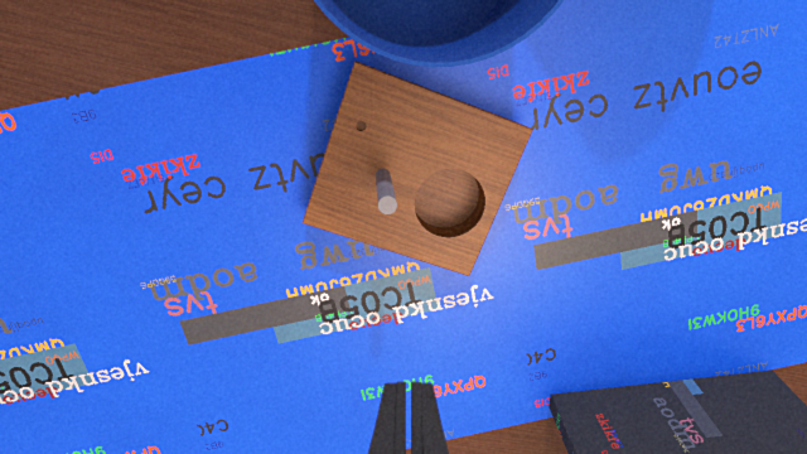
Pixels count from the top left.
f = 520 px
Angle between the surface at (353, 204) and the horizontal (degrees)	0
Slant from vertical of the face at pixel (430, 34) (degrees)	90
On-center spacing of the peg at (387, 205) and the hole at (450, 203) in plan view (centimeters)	3.2
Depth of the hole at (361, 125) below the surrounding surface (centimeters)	0.3
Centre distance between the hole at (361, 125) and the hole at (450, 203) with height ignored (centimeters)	5.2
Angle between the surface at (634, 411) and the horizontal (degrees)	79
